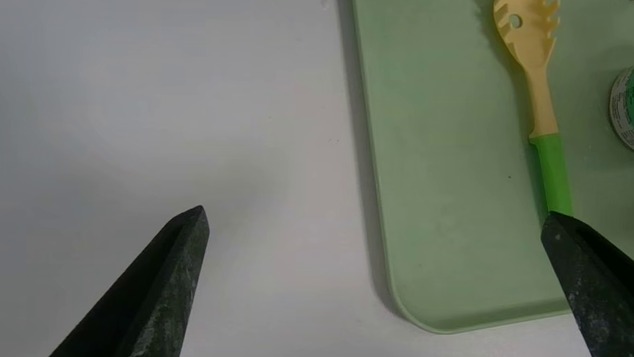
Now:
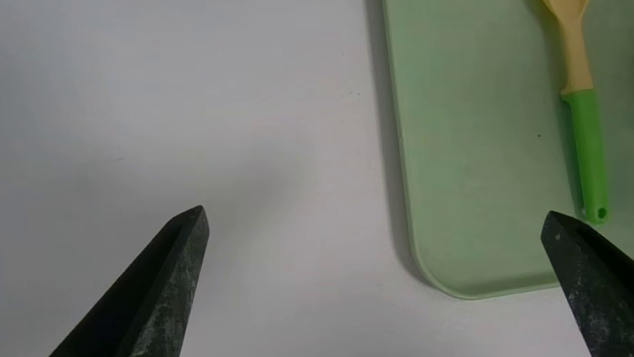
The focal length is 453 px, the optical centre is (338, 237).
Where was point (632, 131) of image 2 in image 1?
[598, 171]
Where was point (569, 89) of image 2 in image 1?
[536, 133]
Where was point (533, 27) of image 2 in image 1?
[502, 75]
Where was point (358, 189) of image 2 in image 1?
[337, 229]
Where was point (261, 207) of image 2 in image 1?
[245, 247]
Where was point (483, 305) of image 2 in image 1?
[457, 338]
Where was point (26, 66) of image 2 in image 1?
[25, 117]
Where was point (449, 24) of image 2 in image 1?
[422, 74]
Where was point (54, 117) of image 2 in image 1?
[50, 165]
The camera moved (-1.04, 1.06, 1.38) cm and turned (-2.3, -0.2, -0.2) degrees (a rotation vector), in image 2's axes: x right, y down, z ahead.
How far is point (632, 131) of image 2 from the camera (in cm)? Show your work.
Same point in image 1: (598, 171)
Lens distortion: small
Without the rotation = (598, 171) rotated by (2.3, 0.2, 0.2) degrees = (602, 153)
Shift in x = 602 - 632 = -30 px
Pixels from centre = 602 - 338 = 264 px
Depth = (focal length × move right - pixels from centre × move ahead) / shift = (453 × (-1.04) - 264 × 1.38) / (-30) = (-471.12 - 364.32) / (-30) = -835.44 / (-30) = 27.8 cm
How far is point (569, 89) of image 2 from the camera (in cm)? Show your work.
Same point in image 1: (536, 133)
Lens distortion: small
Without the rotation = (536, 133) rotated by (2.3, 0.2, 0.2) degrees = (540, 114)
Shift in x = 540 - 569 = -29 px
Pixels from centre = 540 - 338 = 202 px
Depth = (focal length × move right - pixels from centre × move ahead) / shift = (453 × (-1.04) - 202 × 1.38) / (-29) = (-471.12 - 278.76) / (-29) = -749.88 / (-29) = 25.9 cm
